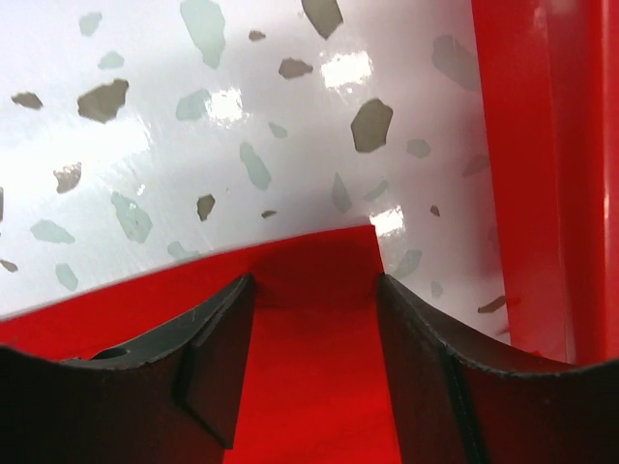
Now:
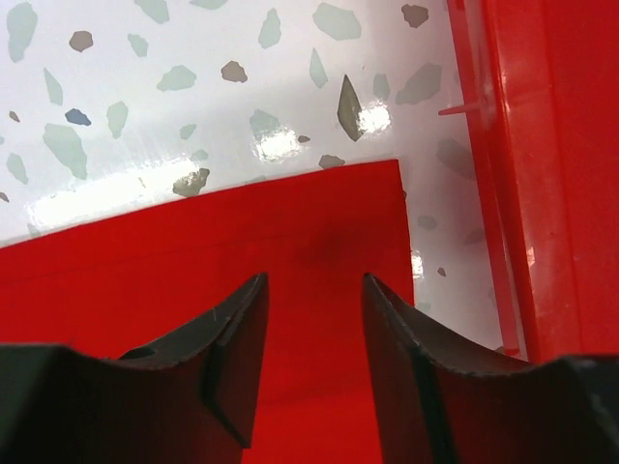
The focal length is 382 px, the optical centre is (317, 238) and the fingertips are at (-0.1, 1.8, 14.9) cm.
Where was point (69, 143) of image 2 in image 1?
out of view
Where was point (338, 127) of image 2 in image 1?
[302, 16]
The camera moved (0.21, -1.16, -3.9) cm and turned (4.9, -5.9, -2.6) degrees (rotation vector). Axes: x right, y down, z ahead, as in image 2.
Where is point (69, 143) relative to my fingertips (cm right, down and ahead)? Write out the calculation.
Match in image 1: out of view, so can't triangulate
Depth ≈ 17.1 cm
Right of the camera ≈ -11.3 cm
Down from the camera ≈ -4.3 cm
From the fingertips = (right, down, depth) − fingertips = (-11.3, -4.3, 17.1) − (-0.1, 1.8, 14.9) = (-11.2, -6.1, 2.2) cm
Would the fingertips close on that exact spot? no
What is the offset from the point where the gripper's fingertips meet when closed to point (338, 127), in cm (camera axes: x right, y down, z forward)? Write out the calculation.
Match in image 1: (302, 16)
Lens distortion: small
Corrected for the turn = (302, 16) rotated by (-4.9, 5.9, 2.6) degrees = (350, 58)
Shift in y = 58 − 127 = -69 px
Pixels from centre = 58 − 238 = -180 px
Depth = (focal length × move down − pixels from centre × move ahead) / shift = (382 × (-1.16) − (-180) × (-3.9)) / (-69) = (-443.12 − 702) / (-69) = -1145.12 / (-69) = 16.6 cm
Right of the camera = (x − centre x) × depth / focal length = (338 − 317) × 16.6 / 382 = 0.9 cm
Down from the camera = (y − centre y) × depth / focal length = (127 − 238) × 16.6 / 382 = -4.8 cm
From the fingertips = (right, down, depth) − fingertips = (0.9, -4.8, 16.6) − (-0.1, 1.8, 14.9) = (1.0, -6.6, 1.7) cm
Would the fingertips close on that exact spot? no
